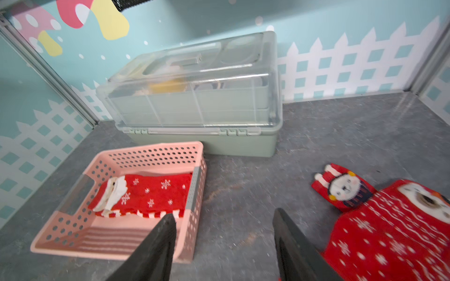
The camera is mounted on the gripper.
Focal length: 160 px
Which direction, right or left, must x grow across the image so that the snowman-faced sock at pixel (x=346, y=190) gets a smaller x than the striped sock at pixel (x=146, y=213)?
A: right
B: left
B
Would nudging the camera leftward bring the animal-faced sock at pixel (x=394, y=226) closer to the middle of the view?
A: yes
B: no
B
